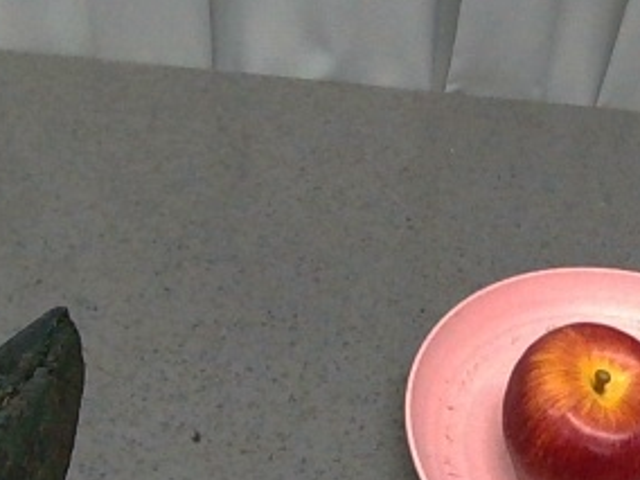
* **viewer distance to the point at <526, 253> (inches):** 23
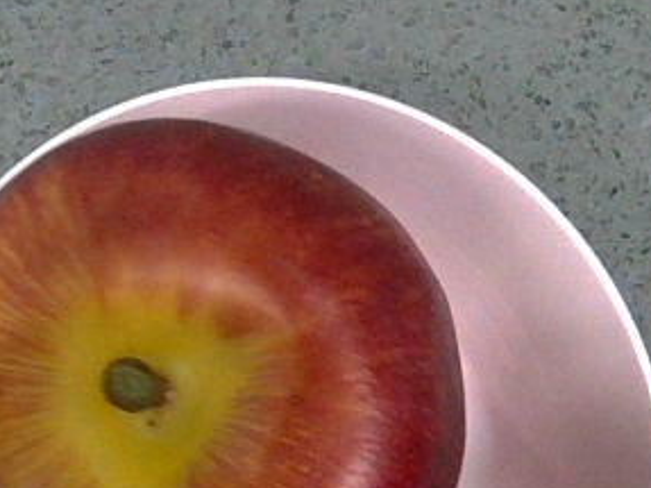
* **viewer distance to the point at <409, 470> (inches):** 4
